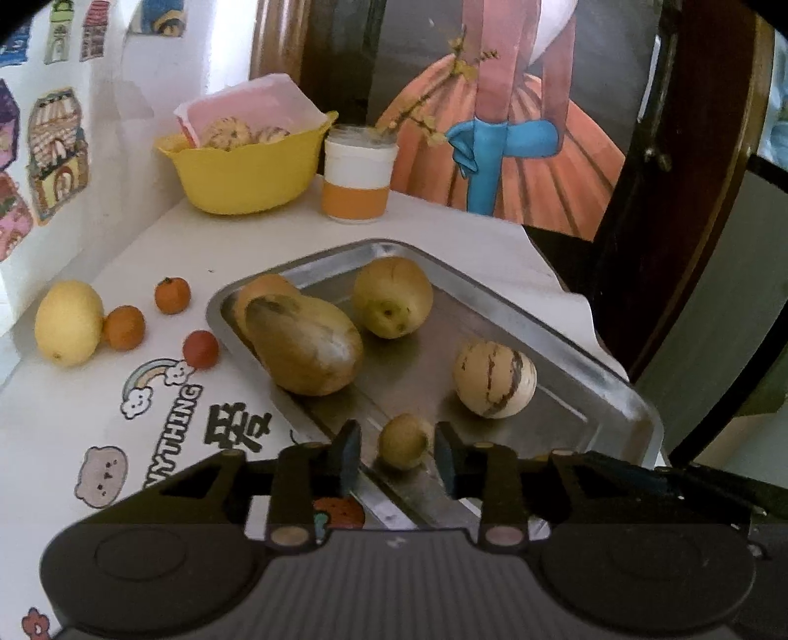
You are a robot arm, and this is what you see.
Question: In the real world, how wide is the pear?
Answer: 5.5cm.

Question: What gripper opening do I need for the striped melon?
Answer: 4.8cm.

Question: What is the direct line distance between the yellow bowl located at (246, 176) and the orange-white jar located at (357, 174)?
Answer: 11.8cm.

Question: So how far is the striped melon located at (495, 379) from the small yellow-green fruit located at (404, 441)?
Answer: 6.0cm.

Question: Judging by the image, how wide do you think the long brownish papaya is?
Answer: 4.8cm.

